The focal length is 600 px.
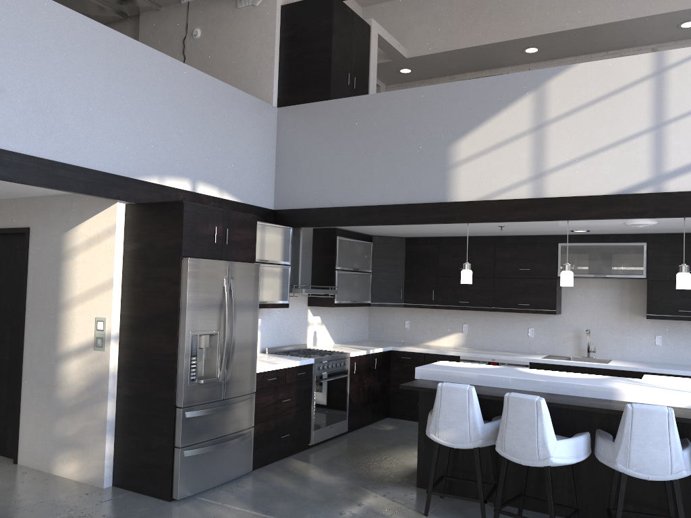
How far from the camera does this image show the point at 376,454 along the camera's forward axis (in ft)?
18.8

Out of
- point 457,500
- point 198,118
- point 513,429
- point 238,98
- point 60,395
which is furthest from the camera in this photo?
point 238,98

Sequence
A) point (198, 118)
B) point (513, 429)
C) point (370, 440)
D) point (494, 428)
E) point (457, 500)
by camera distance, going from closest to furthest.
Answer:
point (513, 429)
point (494, 428)
point (457, 500)
point (198, 118)
point (370, 440)

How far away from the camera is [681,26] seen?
21.7 feet

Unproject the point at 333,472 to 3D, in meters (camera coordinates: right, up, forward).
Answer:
(-0.10, -1.76, 5.14)

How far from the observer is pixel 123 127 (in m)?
4.65

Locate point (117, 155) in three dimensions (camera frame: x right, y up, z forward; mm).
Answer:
(-1754, 869, 4609)

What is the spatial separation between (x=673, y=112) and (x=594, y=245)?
90.5 inches

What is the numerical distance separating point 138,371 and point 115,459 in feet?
2.38

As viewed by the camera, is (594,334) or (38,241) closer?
(38,241)

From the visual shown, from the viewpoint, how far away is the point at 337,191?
5989mm

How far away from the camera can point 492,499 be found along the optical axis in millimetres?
4517

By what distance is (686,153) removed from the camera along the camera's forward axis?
4506 millimetres

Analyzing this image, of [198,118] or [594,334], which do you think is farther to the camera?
[594,334]

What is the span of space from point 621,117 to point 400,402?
4137 mm

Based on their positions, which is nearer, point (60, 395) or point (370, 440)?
point (60, 395)

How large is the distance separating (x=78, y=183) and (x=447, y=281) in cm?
457

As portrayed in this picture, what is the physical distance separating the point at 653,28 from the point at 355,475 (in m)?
5.80

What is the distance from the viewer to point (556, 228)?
20.4 feet

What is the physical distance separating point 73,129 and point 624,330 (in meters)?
5.92

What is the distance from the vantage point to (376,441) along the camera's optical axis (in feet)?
20.5

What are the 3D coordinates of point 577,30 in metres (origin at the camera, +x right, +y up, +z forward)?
(2.65, 2.71, 6.81)

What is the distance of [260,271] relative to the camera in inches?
200
